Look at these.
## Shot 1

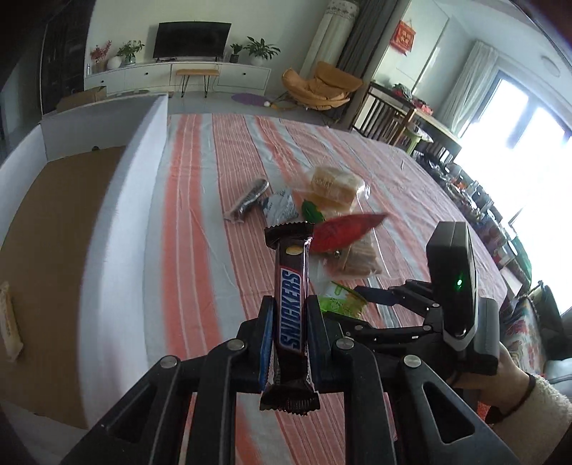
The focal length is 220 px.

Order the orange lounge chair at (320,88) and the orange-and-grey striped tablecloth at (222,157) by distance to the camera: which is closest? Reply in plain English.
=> It's the orange-and-grey striped tablecloth.
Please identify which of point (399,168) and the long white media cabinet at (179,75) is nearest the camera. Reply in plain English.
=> Point (399,168), by the look of it.
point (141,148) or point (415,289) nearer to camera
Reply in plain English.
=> Pretty sure it's point (141,148).
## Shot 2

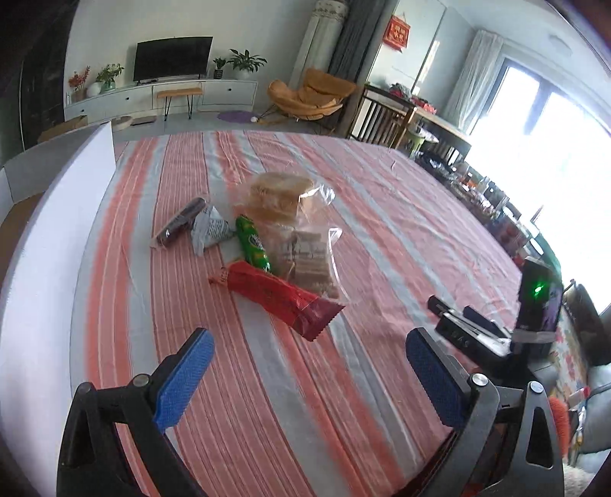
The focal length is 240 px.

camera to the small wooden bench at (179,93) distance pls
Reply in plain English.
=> Roughly 163.1 cm from the viewpoint.
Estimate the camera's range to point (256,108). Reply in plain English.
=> Depth: 237.0 cm.
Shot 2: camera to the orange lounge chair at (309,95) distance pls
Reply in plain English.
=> It's 192.5 cm away.
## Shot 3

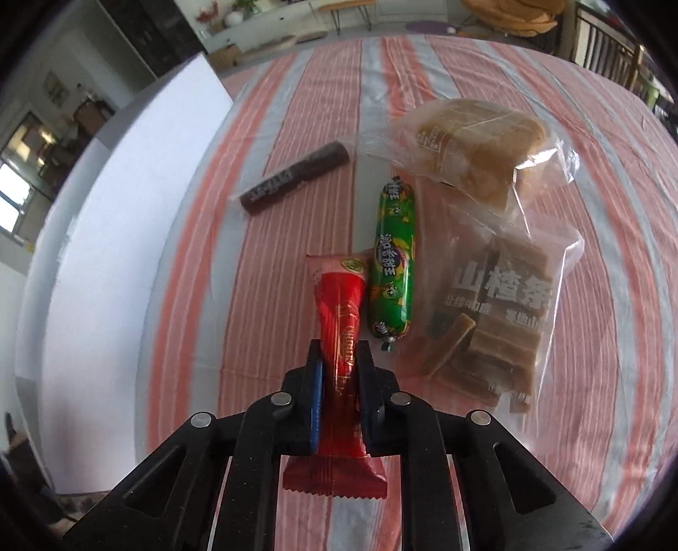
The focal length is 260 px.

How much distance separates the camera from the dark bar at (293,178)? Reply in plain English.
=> I'd say 17.7 cm.
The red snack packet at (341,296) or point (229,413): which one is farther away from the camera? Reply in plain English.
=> Probably point (229,413).
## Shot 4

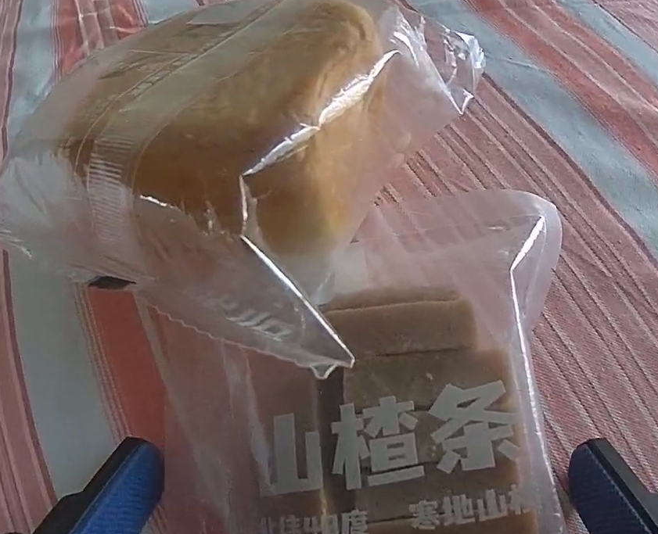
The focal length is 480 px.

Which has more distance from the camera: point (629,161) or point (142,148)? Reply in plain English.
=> Point (629,161) sits farther back.
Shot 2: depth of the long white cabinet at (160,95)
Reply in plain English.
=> About 155.3 cm.
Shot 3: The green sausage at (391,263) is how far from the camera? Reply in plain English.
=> Maybe 12.5 cm.
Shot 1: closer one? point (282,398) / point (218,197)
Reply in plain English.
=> Point (282,398) is nearer.
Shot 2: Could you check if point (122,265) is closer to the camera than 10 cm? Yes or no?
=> No.
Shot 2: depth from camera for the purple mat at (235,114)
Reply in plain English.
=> 211.6 cm or so.
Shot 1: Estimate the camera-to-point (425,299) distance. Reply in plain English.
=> Looks like 18.5 cm.
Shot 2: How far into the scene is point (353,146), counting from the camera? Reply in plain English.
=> About 65.4 cm.
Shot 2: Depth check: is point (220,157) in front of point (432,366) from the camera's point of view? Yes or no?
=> No.
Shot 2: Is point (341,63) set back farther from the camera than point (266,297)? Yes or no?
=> Yes.
